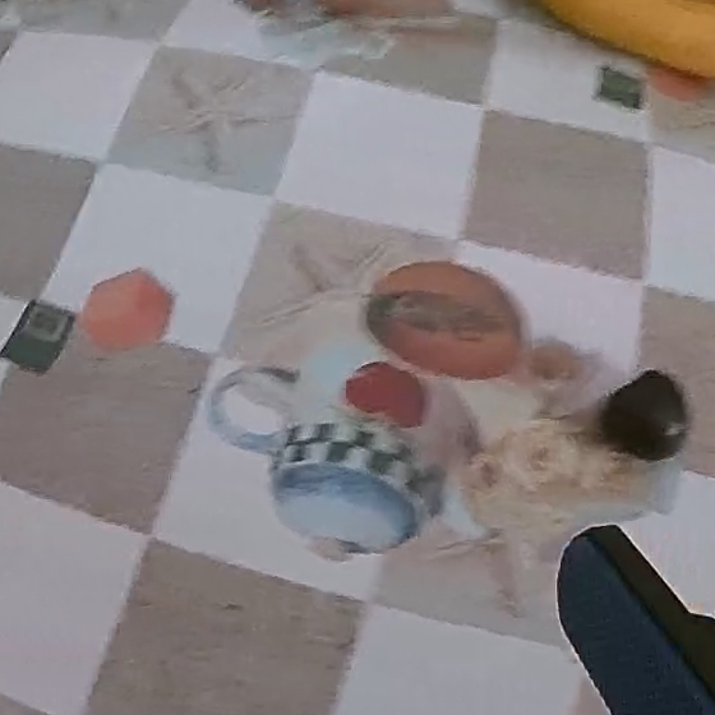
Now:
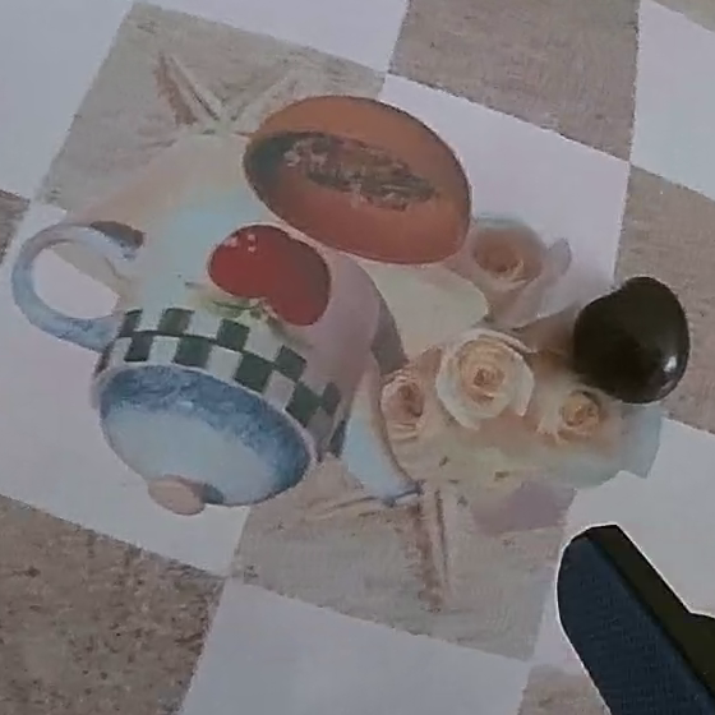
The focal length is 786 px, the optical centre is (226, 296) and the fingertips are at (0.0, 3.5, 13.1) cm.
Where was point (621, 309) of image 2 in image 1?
[632, 396]
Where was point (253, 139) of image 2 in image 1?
[368, 299]
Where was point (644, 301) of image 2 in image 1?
[649, 388]
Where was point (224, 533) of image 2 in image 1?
[364, 572]
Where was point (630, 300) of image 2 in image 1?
[640, 388]
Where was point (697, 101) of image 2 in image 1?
[699, 224]
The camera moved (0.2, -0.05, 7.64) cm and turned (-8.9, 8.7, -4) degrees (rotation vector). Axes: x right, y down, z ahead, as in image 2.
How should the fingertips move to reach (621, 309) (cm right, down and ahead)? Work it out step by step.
Same point in image 1: (632, 396)
Lens distortion: too large to triangulate
Depth ≈ 15.3 cm
Right of the camera ≈ 8.4 cm
Down from the camera ≈ 0.3 cm
From the fingertips = (right, down, depth) − fingertips = (8.4, 0.3, 15.3) − (0.0, 3.5, 13.1) = (8.4, -3.2, 2.2) cm
Would the fingertips close on that exact spot? no
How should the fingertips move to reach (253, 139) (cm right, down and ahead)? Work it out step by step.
Same point in image 1: (368, 299)
Lens distortion: small
With the camera's turn undone = (368, 299) rotated by (8.9, -8.7, 4) degrees = (252, 183)
Disparity in y = 183 − 139 = 44 px
Pixels from centre = 183 − 296 = -113 px
Depth = (focal length × move down − pixels from centre × move ahead) ÷ disparity = (786 × (-0.05) − (-113) × 7.64) ÷ 44 = (-39.3 − (-863.32)) ÷ 44 = 824.02 ÷ 44 = 18.7 cm
Right of the camera = (x − centre x) × depth ÷ focal length = (253 − 226) × 18.7 ÷ 786 = 0.6 cm
Down from the camera = (y − centre y) × depth ÷ focal length = (139 − 296) × 18.7 ÷ 786 = -3.7 cm
From the fingertips = (right, down, depth) − fingertips = (0.6, -3.7, 18.7) − (0.0, 3.5, 13.1) = (0.6, -7.2, 5.6) cm
Would the fingertips close on that exact spot? no
